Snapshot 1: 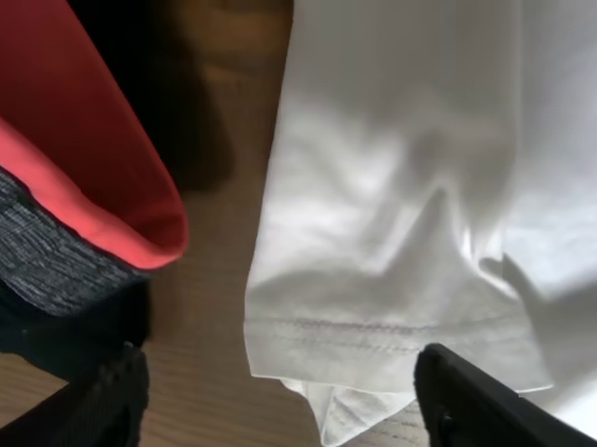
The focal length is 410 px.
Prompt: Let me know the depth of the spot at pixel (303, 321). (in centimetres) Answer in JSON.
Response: {"value_cm": 16.0}

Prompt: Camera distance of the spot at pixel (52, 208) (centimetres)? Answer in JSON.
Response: {"value_cm": 9.8}

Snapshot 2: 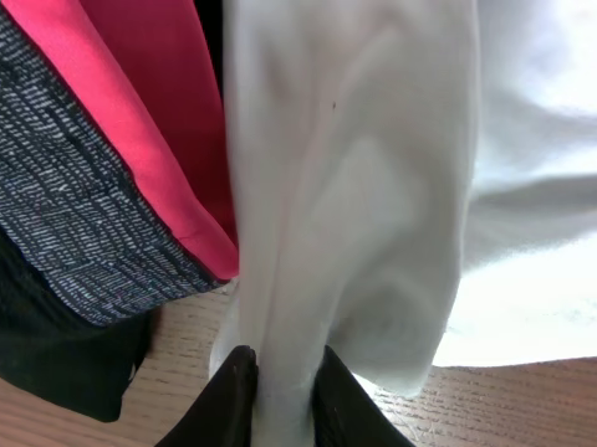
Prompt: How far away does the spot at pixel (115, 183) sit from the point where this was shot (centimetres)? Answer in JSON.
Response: {"value_cm": 8.0}

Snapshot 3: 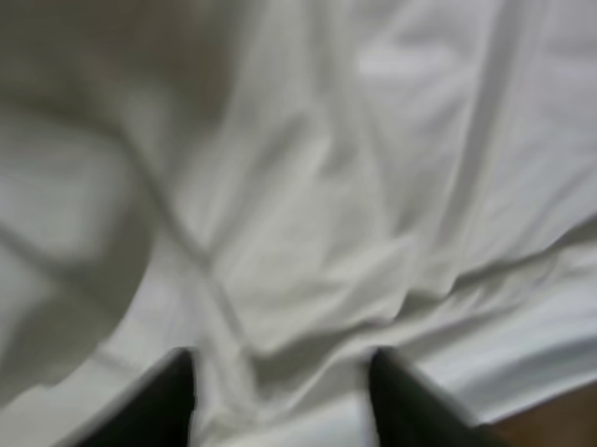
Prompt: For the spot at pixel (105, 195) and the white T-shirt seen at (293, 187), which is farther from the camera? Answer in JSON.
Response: {"value": "white T-shirt seen at (293, 187)"}

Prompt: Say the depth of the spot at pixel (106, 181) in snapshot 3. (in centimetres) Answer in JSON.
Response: {"value_cm": 14.8}

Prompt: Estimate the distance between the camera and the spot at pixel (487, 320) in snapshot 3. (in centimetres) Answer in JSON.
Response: {"value_cm": 26.1}

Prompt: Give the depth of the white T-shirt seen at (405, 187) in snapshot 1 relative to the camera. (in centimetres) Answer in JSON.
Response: {"value_cm": 13.3}

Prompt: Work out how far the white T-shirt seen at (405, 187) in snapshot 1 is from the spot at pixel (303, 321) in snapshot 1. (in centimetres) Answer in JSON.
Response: {"value_cm": 6.6}

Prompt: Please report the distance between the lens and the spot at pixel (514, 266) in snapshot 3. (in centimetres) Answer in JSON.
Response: {"value_cm": 26.1}

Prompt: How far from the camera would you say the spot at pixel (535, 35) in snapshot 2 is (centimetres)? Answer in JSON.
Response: {"value_cm": 12.3}

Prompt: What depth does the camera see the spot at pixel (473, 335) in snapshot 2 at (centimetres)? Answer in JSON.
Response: {"value_cm": 15.0}

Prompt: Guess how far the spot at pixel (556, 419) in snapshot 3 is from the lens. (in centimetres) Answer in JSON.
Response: {"value_cm": 32.5}

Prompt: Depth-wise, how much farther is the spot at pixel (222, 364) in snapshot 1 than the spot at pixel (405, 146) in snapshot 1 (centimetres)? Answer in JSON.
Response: {"value_cm": 5.3}

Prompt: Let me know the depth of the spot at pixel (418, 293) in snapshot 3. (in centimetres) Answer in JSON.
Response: {"value_cm": 23.0}

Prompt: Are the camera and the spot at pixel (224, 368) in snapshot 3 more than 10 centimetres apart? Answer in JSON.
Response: {"value": true}

